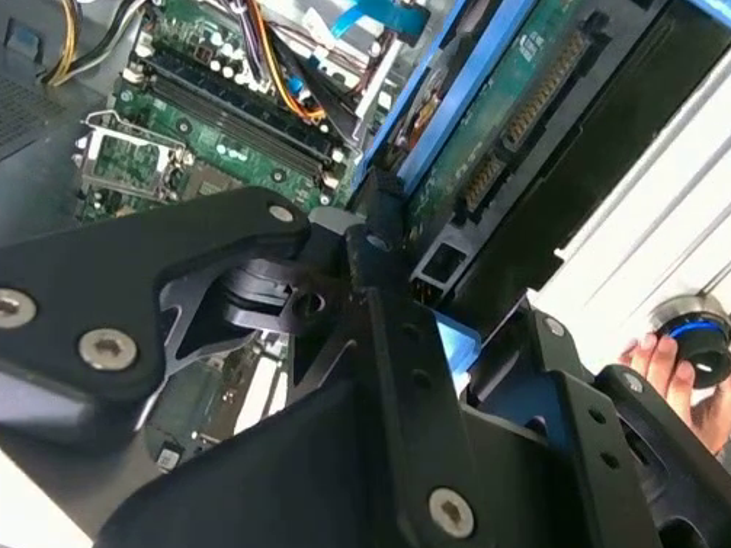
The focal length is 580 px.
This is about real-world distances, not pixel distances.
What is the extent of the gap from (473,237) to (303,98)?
0.936 ft

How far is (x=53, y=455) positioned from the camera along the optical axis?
6.5 centimetres

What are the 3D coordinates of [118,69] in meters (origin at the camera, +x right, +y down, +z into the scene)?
(-0.174, -0.145, 0.410)

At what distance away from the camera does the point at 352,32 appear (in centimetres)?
38.8

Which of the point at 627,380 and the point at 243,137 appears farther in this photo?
the point at 243,137

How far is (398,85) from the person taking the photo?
258 millimetres

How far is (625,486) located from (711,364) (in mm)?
450

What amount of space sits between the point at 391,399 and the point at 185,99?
1.203 feet

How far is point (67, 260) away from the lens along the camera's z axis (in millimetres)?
76

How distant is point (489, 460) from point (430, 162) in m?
0.083

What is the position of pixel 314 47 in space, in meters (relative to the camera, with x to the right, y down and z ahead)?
(-0.030, -0.134, 0.340)

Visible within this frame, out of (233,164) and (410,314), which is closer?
(410,314)

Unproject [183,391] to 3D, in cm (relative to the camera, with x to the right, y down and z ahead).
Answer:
(-13.9, 9.0, 45.0)

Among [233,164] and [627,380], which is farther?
[233,164]

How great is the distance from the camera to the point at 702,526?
9.0 centimetres

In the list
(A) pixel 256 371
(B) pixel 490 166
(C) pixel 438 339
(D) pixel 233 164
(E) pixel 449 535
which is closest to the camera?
(E) pixel 449 535

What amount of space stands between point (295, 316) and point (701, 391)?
47.1cm

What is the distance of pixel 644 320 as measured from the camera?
19.53 inches

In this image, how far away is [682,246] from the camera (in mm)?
456

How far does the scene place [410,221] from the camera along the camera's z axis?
5.45 inches

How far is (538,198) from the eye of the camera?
0.112 metres

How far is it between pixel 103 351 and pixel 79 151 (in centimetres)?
39.6

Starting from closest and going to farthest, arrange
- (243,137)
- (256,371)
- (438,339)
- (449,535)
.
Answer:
(449,535), (438,339), (243,137), (256,371)
